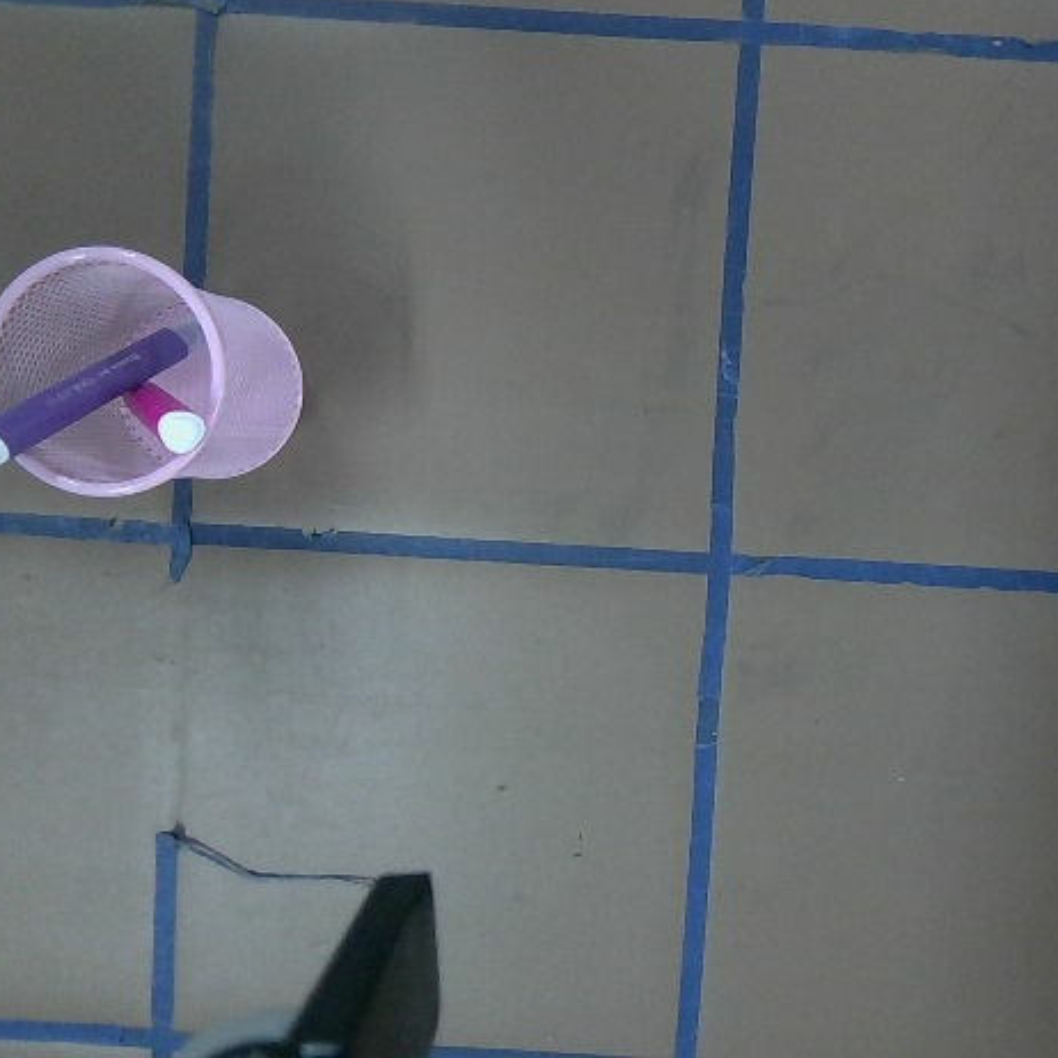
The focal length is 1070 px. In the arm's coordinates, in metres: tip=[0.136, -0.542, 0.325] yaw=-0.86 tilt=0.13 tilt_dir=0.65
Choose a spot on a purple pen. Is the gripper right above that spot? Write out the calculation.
Purple pen: at (74, 395)
Where the gripper would land: (698, 645)
Gap right in the image ≈ -0.228 m
Gap up in the image ≈ 0.109 m
Image right, in the arm's axes = (cos(yaw), sin(yaw)) = (cos(-0.86), sin(-0.86)) = (0.652, -0.758)
Image up, in the arm's axes = (-sin(yaw), cos(yaw)) = (0.758, 0.652)
Move = gap right × image right + gap up × image up = -0.228 × (0.652, -0.758) + 0.109 × (0.758, 0.652) = (-0.066, 0.244) m
Target = tip + move = (0.136, -0.542) + (-0.066, 0.244) = (0.070, -0.298) m
Length of the move = √((-0.066)² + 0.244²) = 0.253 m
Lined up (within 0.02 m)? 0.253 ≥ 0.02, so no
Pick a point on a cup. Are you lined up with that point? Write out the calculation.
Cup: at (257, 383)
Where the gripper would land: (698, 645)
Gap right in the image ≈ -0.174 m
Gap up in the image ≈ 0.117 m
Image right, in the arm's axes = (cos(yaw), sin(yaw)) = (cos(-0.86), sin(-0.86)) = (0.652, -0.758)
Image up, in the arm's axes = (-sin(yaw), cos(yaw)) = (0.758, 0.652)
Move = gap right × image right + gap up × image up = -0.174 × (0.652, -0.758) + 0.117 × (0.758, 0.652) = (-0.025, 0.208) m
Target = tip + move = (0.136, -0.542) + (-0.025, 0.208) = (0.111, -0.334) m
Length of the move = √((-0.025)² + 0.208²) = 0.209 m
Lined up (within 0.02 m)? 0.209 ≥ 0.02, so no
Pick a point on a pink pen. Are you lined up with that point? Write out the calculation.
Pink pen: at (161, 413)
Where the gripper would land: (698, 645)
Gap right in the image ≈ -0.203 m
Gap up in the image ≈ 0.103 m
Image right, in the arm's axes = (cos(yaw), sin(yaw)) = (cos(-0.86), sin(-0.86)) = (0.652, -0.758)
Image up, in the arm's axes = (-sin(yaw), cos(yaw)) = (0.758, 0.652)
Move = gap right × image right + gap up × image up = -0.203 × (0.652, -0.758) + 0.103 × (0.758, 0.652) = (-0.054, 0.221) m
Target = tip + move = (0.136, -0.542) + (-0.054, 0.221) = (0.082, -0.321) m
Length of the move = √((-0.054)² + 0.221²) = 0.228 m
Lined up (within 0.02 m)? 0.228 ≥ 0.02, so no
